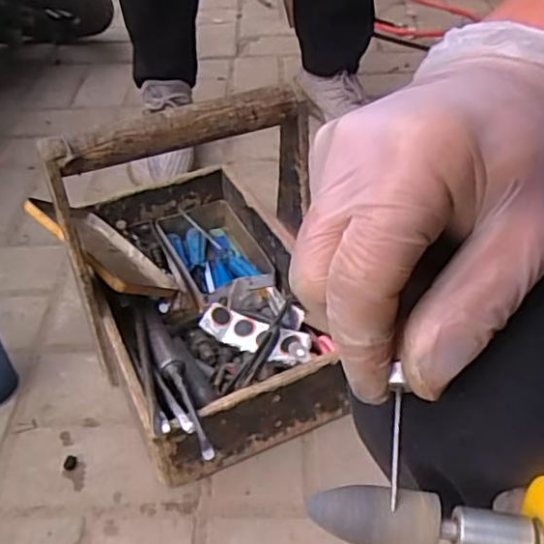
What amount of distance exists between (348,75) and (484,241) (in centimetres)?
87.9

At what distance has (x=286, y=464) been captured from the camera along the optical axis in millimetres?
606

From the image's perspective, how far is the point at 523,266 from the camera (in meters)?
0.183

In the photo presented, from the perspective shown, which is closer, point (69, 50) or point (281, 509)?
point (281, 509)

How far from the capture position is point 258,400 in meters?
0.554

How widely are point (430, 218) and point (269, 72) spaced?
1.119m

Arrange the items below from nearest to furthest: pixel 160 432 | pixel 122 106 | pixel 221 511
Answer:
pixel 160 432 < pixel 221 511 < pixel 122 106

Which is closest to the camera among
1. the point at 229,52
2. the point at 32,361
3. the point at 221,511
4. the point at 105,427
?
the point at 221,511

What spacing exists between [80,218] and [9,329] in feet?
0.527

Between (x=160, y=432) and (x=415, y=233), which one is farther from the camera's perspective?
(x=160, y=432)

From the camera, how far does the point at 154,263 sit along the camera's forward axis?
70.9cm

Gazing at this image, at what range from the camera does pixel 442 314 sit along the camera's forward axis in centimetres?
18.1

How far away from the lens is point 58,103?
3.735ft

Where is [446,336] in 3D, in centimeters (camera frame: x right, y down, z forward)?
(5.0, 1.9, 18.0)

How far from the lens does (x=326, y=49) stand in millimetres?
969

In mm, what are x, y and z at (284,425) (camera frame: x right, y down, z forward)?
(12, 148, 598)

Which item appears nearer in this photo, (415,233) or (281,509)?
(415,233)

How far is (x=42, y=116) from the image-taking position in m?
1.123

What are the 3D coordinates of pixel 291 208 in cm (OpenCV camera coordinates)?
(2.0, -6.7, 66.0)

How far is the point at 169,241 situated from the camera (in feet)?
2.606

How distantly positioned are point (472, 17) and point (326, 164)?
1415 millimetres

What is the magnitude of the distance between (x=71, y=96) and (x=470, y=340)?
3.643 feet

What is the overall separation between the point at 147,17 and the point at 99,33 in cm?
46.6
